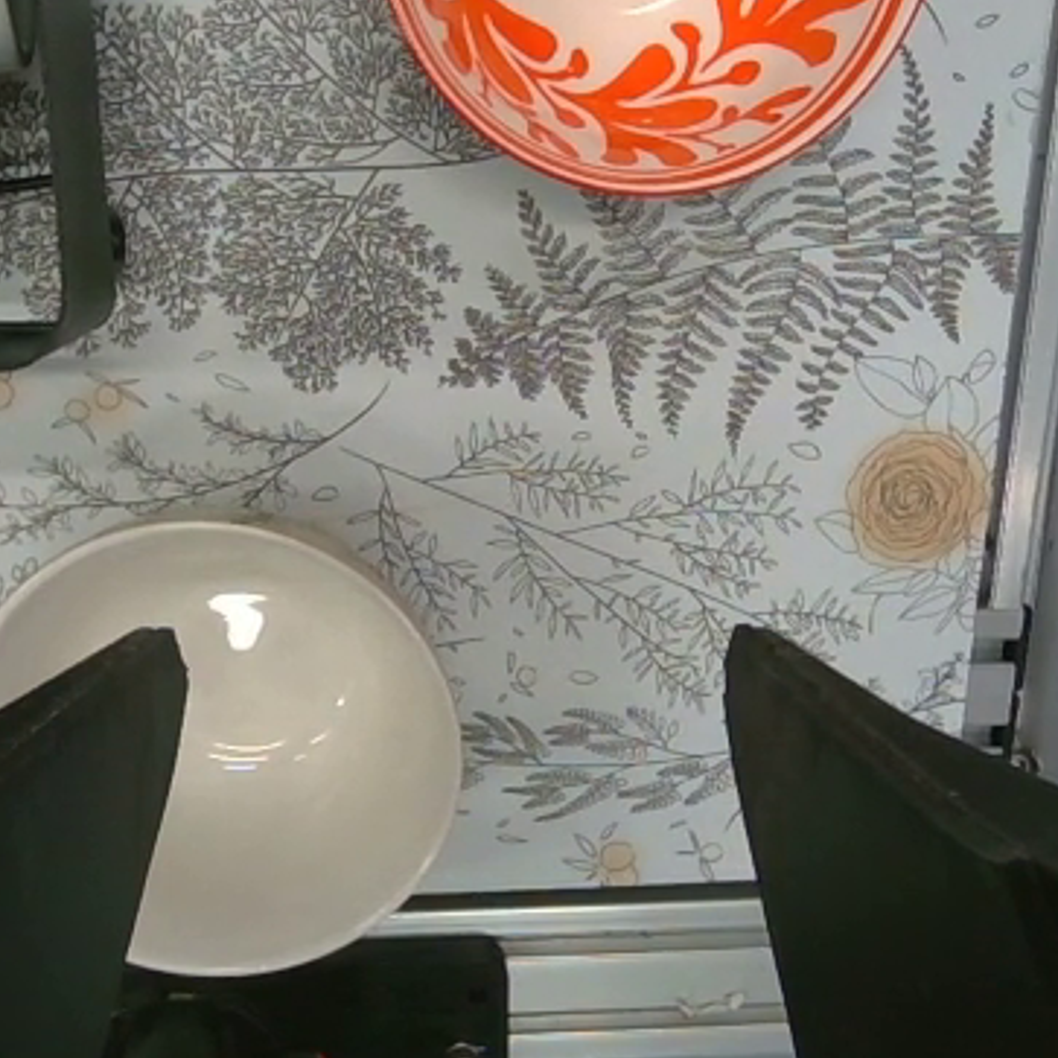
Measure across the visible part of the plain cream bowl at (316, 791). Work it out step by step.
True size ≈ 11.4 cm
Edges: (91, 544), (370, 925)
Size in the image = √((370 − 91)² + (925 − 544)²) = 472 px
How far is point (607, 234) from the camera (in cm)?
29.8
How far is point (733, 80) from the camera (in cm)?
26.2
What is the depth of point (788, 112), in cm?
24.4
